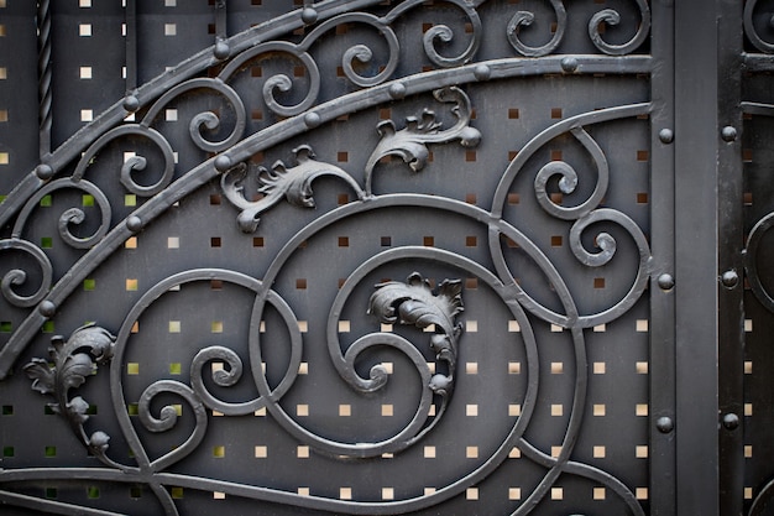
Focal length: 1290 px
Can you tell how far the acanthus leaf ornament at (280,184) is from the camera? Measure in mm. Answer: Depth: 1512 mm.
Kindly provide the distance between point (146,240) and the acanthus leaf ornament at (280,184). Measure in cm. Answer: I'd say 17.3 cm.
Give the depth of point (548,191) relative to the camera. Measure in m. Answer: Estimated at 1.522 m.
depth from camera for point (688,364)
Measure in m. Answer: 1.502 m, roughly.
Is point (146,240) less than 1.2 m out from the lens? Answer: no
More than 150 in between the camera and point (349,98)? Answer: no
